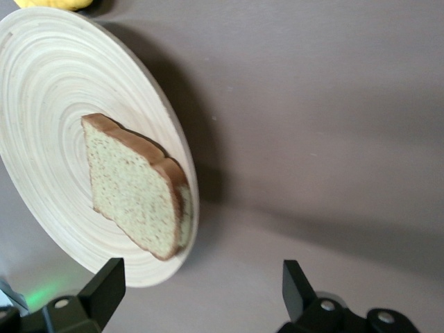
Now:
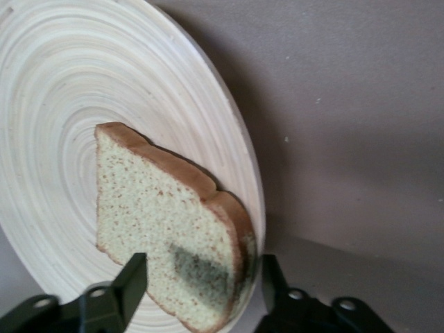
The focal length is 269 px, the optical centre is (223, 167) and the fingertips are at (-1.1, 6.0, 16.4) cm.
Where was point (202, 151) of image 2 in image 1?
[154, 131]
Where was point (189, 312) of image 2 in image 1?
[155, 245]
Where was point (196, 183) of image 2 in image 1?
[147, 153]
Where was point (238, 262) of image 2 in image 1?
[175, 204]
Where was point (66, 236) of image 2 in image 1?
[72, 204]
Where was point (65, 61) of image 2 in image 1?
[55, 69]
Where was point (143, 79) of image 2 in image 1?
[110, 81]
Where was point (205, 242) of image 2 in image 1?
[156, 193]
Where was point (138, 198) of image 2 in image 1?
[114, 168]
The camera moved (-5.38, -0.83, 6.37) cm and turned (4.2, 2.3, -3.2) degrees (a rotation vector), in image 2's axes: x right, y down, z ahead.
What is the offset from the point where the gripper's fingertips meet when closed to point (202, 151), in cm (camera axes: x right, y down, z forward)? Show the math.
Match in image 1: (154, 131)
Lens distortion: small
Corrected for the turn = (154, 131) rotated by (-4.2, -2.3, 3.2) degrees = (145, 147)
Parallax in x = 145 − 202 = -57 px
Pixels from centre = 145 − 223 = -78 px
Depth = (focal length × move right − pixels from centre × move ahead) / parallax = (269 × (-5.38) − (-78) × 6.37) / (-57) = (-1447.22 − (-496.86)) / (-57) = -950.36 / (-57) = 16.7 cm
Right of the camera = (x − centre x) × depth / focal length = (202 − 223) × 16.7 / 269 = -1.3 cm
Down from the camera = (y − centre y) × depth / focal length = (151 − 167) × 16.7 / 269 = -1.0 cm
Offset = (right, down, depth) − fingertips = (-1.3, -1.0, 16.7) − (-1.1, 6.0, 16.4) = (-0.2, -7.0, 0.3) cm
Between the fingers? no
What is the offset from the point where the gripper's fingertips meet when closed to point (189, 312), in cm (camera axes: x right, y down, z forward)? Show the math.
Match in image 1: (155, 245)
Lens distortion: small
Corrected for the turn = (155, 245) rotated by (-4.2, -2.3, 3.2) degrees = (137, 264)
Parallax in x = 137 − 189 = -52 px
Pixels from centre = 137 − 223 = -86 px
Depth = (focal length × move right − pixels from centre × move ahead) / parallax = (269 × (-5.38) − (-86) × 6.37) / (-52) = (-1447.22 − (-547.82)) / (-52) = -899.4 / (-52) = 17.3 cm
Right of the camera = (x − centre x) × depth / focal length = (189 − 223) × 17.3 / 269 = -2.2 cm
Down from the camera = (y − centre y) × depth / focal length = (312 − 167) × 17.3 / 269 = 9.3 cm
Offset = (right, down, depth) − fingertips = (-2.2, 9.3, 17.3) − (-1.1, 6.0, 16.4) = (-1.1, 3.3, 0.9) cm
Between the fingers? no
